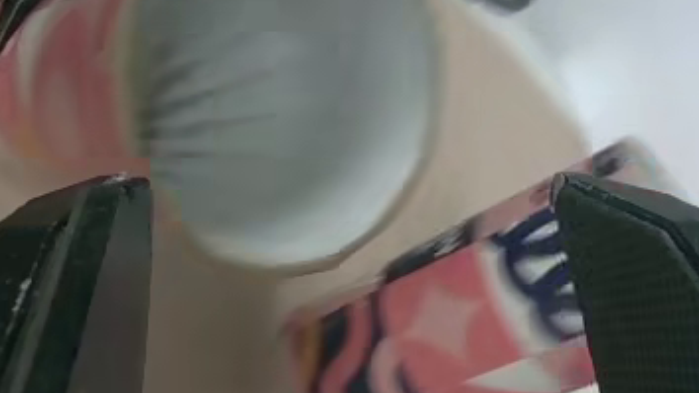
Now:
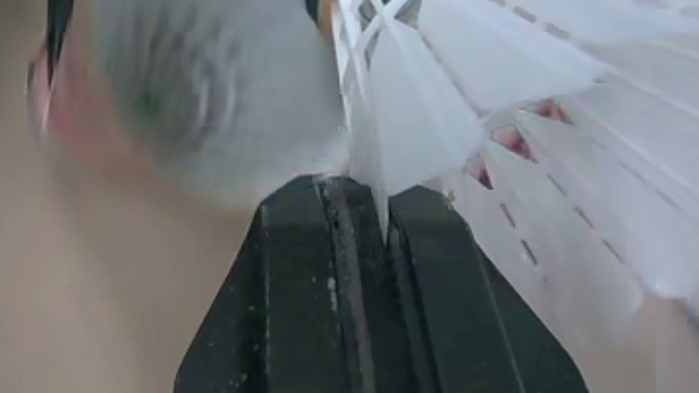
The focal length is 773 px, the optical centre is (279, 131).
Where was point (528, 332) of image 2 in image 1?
on the gripper
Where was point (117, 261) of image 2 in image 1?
out of view
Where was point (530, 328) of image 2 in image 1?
on the gripper
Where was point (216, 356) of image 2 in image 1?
on the gripper
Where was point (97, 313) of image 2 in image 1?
out of view
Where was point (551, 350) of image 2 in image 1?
on the gripper
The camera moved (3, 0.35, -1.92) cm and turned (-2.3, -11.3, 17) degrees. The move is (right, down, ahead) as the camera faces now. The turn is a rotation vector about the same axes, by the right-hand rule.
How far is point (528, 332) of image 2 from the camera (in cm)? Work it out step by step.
In image 1: it moves with the camera, so can't triangulate
Depth ≈ 6.6 cm
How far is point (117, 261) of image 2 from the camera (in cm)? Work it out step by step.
In image 1: out of view, so can't triangulate
Depth ≈ 25.7 cm
